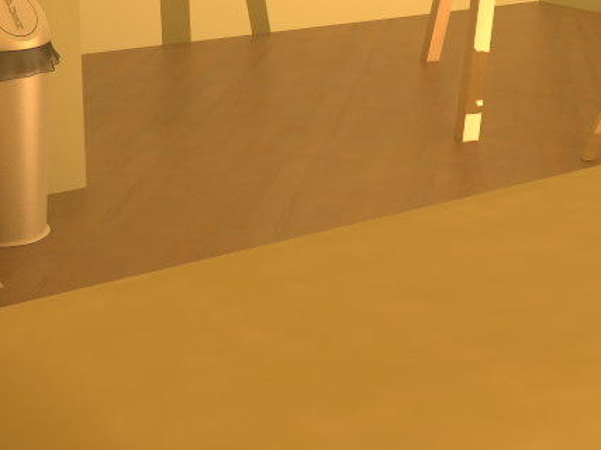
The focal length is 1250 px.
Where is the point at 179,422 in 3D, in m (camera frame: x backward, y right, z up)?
(-1.04, -0.10, -0.16)

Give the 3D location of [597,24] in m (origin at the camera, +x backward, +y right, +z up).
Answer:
(-5.16, 1.25, 0.84)

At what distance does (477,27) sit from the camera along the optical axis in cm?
339

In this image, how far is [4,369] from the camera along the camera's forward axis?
114 centimetres

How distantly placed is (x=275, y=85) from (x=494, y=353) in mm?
2938

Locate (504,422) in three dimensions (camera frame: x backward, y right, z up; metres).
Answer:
(-1.03, 0.17, -0.16)

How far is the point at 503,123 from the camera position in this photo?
361cm

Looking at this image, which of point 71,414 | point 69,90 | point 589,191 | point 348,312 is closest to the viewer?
point 71,414

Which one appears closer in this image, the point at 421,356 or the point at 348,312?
the point at 421,356

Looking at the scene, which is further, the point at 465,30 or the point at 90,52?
the point at 465,30

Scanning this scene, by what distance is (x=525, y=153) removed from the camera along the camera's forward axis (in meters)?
3.31

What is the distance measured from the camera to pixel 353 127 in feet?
11.6

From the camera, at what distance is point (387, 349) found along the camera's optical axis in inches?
46.1

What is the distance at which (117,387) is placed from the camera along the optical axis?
109 cm

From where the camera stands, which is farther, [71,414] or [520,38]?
[520,38]

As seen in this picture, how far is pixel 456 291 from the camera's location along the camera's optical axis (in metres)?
1.30

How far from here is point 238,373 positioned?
1117 mm

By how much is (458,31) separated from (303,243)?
367 centimetres

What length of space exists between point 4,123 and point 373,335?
1509mm

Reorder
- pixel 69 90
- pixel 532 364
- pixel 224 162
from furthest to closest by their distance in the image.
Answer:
pixel 224 162
pixel 69 90
pixel 532 364

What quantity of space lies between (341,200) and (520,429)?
6.28 ft

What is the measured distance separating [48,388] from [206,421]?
0.15 metres

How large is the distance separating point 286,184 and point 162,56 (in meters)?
1.54
